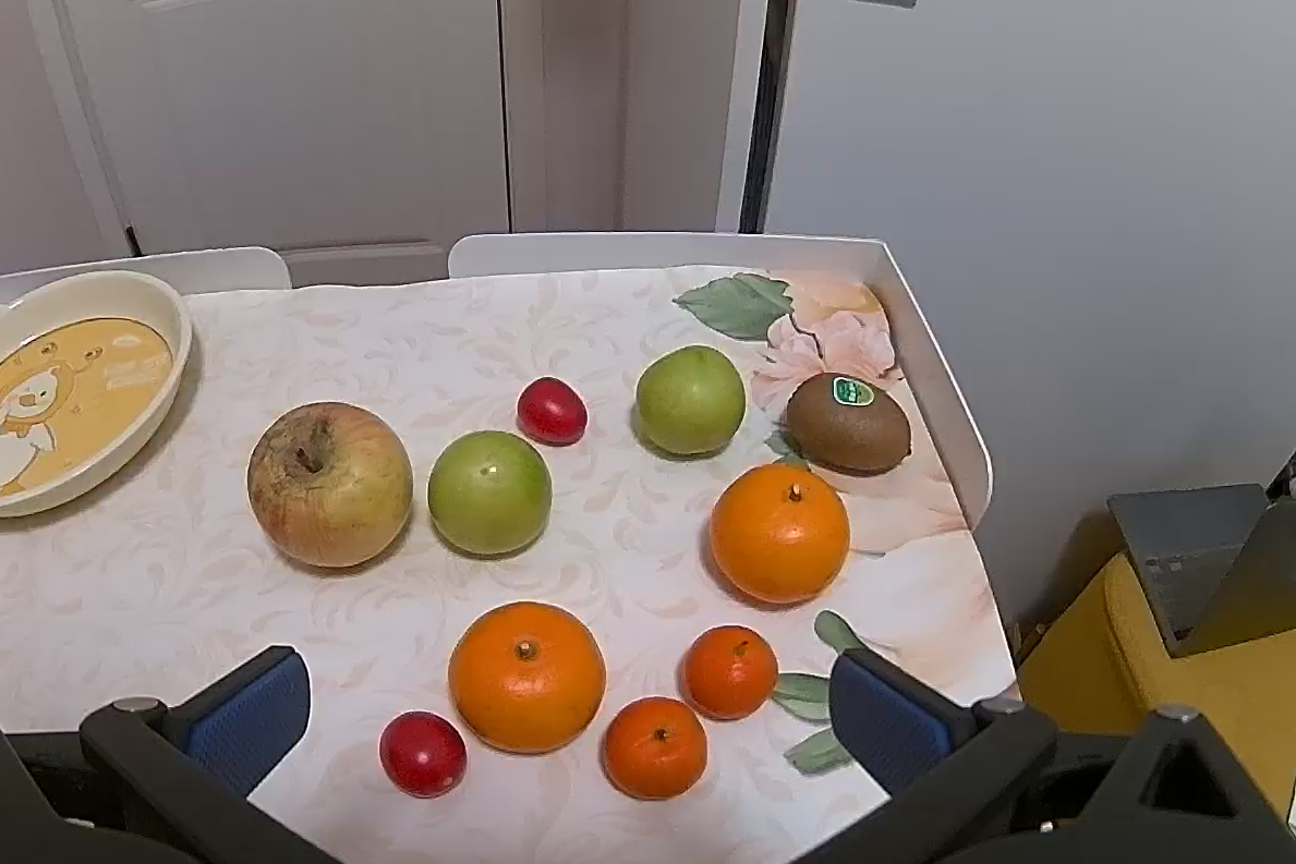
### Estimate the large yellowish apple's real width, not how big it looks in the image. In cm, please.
Around 7.1 cm, I'd say.

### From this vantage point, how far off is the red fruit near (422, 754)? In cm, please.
Roughly 27.8 cm.

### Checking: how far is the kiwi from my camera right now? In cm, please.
About 37.6 cm from the camera.

